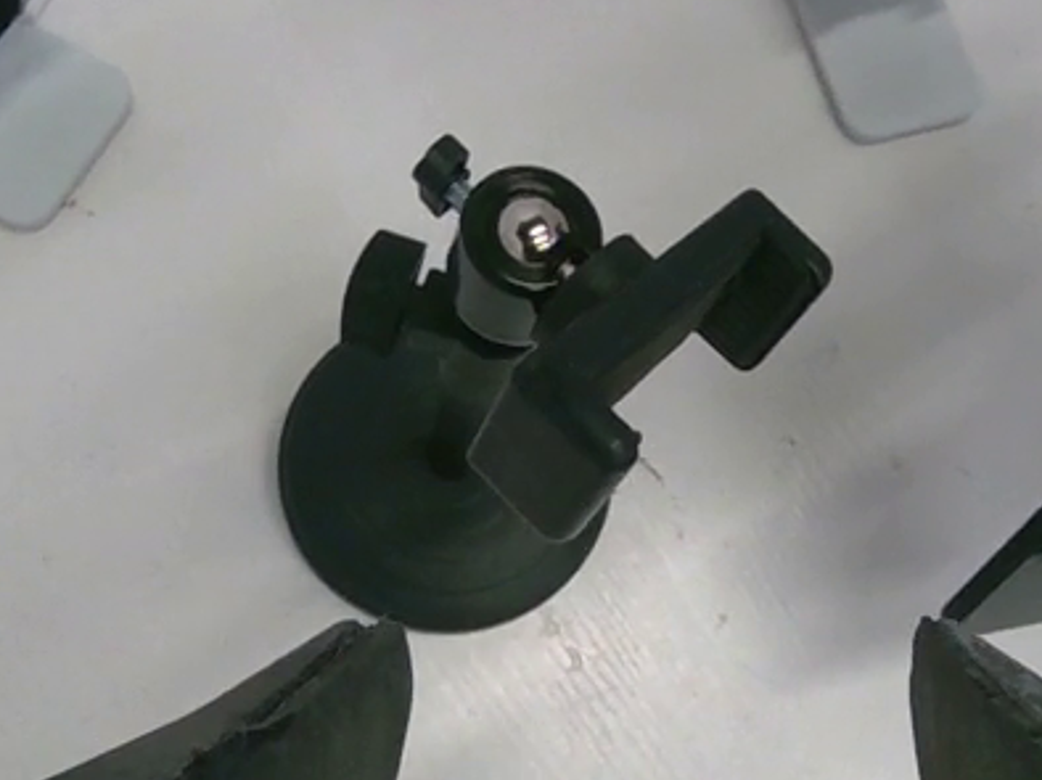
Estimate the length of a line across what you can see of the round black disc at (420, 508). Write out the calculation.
Actual size ≈ 10.4 cm
Opposite edges: (299, 395), (529, 610)
Apparent size = √((529 - 299)² + (610 - 395)²) = 315 px
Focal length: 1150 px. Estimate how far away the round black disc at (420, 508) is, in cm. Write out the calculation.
Depth = focal length × actual size / apparent size = 1150 × 10.4 / 315 = 38.0 cm
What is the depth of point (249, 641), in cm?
36.9
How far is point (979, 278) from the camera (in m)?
0.466
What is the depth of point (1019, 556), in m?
0.309
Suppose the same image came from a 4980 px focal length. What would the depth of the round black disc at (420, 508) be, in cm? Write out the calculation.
Depth = focal length × actual size / apparent size = 4980 × 10.4 / 315 = 164.4 cm
